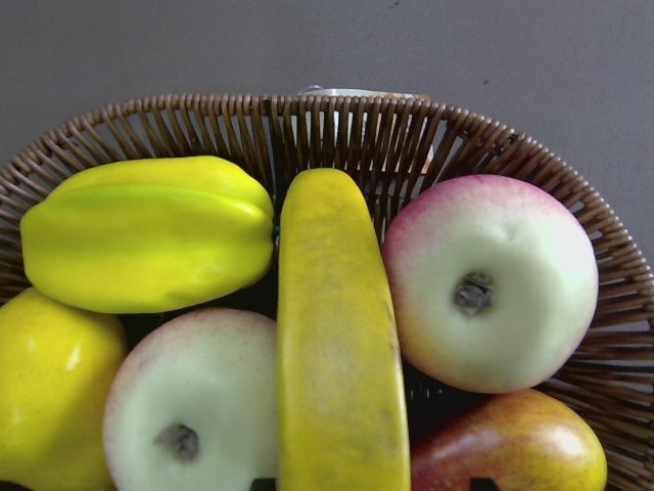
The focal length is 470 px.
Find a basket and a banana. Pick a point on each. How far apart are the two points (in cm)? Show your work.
Basket: at (399, 145), depth ≈ 21.3 cm
Banana: at (343, 439), depth ≈ 11.8 cm
Gap across the image ≈ 9.7 cm
Depth gap = 21.3 − 11.8 = 9.5 cm
Distance = √(gap across the image² + depth gap²) = √(9.7² + 9.5²) = 13.6 cm
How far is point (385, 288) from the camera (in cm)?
13.9
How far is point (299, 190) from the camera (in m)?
0.171
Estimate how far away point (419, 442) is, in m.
0.166
